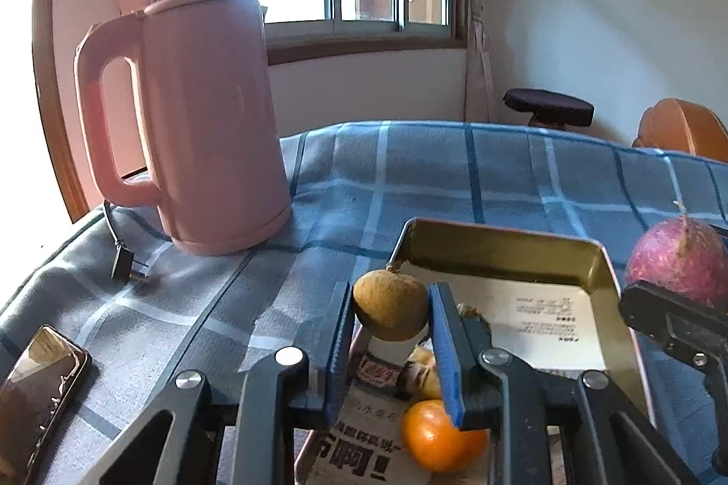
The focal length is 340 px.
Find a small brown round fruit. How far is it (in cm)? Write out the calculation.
Location: (391, 306)
Edge pixels: (354, 305), (428, 305)
Span in the image = 428 - 354 = 74 px
Physical span ~ 2.5 cm
Depth = focal length * physical span / span in the image = 340 * 2.5 / 74 = 11.5 cm
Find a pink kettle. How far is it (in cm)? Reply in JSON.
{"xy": [193, 51], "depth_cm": 20.8}
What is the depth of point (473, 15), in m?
2.096
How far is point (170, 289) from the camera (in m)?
0.229
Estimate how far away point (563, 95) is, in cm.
206.1
